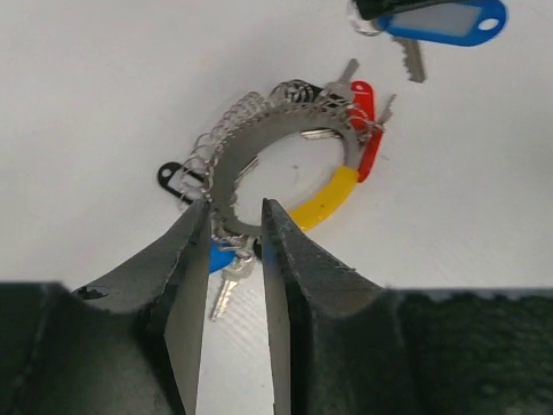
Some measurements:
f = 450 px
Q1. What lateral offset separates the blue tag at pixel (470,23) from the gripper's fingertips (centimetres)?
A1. 8.8 centimetres to the right

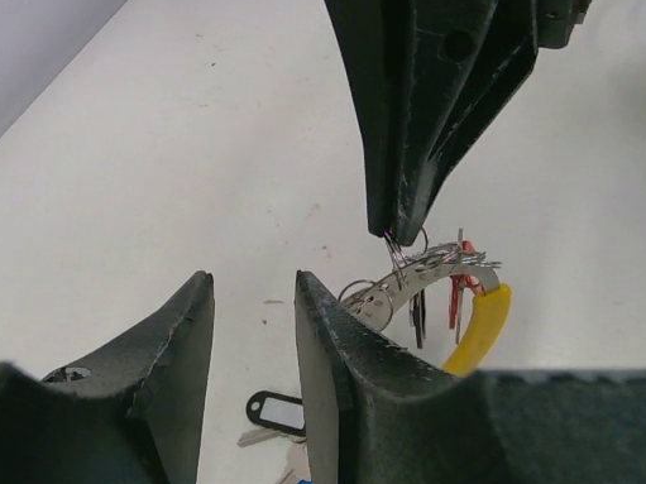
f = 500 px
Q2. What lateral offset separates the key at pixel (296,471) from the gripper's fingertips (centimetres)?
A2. 2.4 centimetres to the right

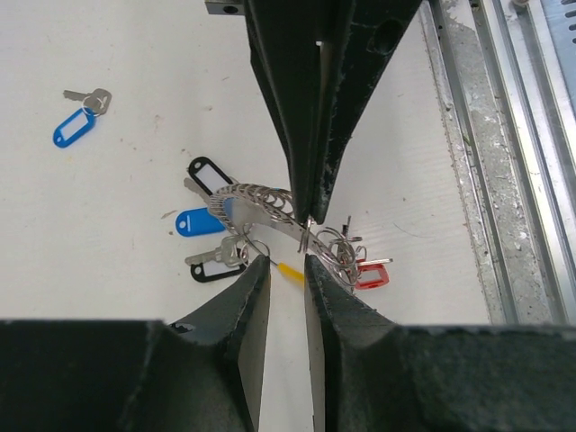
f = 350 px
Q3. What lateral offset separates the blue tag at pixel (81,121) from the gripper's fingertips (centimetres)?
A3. 19.6 centimetres to the left

